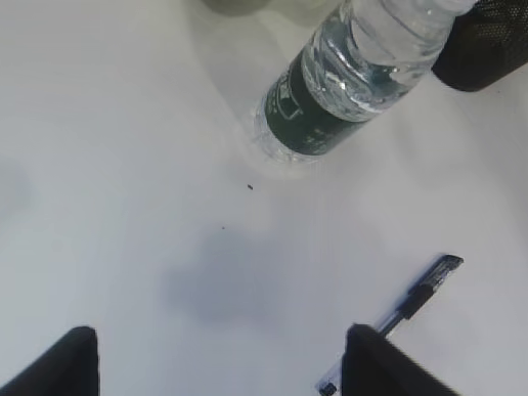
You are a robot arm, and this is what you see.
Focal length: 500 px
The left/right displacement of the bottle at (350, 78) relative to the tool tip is 67 millimeters to the right.
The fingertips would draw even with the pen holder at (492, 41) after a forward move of 293 millimeters.
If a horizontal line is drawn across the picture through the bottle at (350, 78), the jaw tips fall below it.
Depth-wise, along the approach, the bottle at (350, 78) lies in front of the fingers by 167 millimeters.
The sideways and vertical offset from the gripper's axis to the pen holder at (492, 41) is 199 millimeters to the right and 67 millimeters up.
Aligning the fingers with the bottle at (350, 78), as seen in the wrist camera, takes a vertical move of 52 millimeters up.
